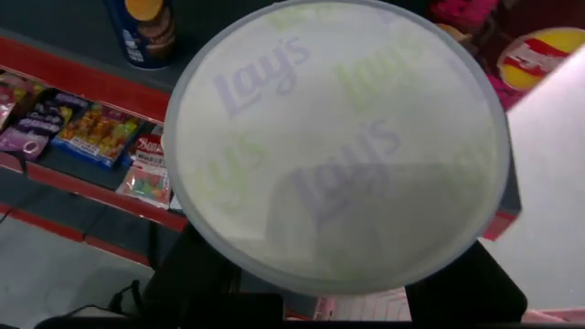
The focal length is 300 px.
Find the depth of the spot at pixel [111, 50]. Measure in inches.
Roughly 13.7 in
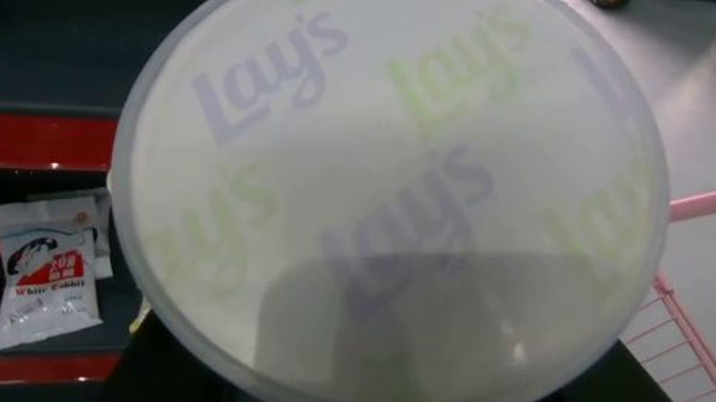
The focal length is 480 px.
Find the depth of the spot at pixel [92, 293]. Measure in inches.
Roughly 25.6 in
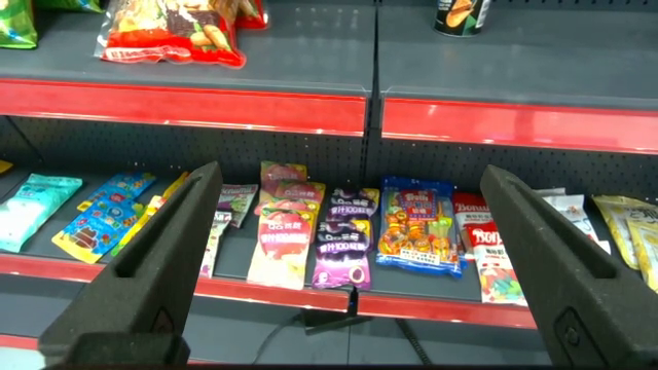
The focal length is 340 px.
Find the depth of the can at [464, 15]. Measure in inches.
Roughly 17.1 in
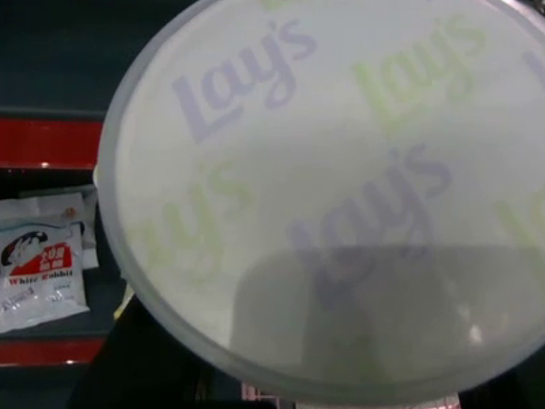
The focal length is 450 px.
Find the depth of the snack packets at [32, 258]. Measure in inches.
Roughly 27.5 in
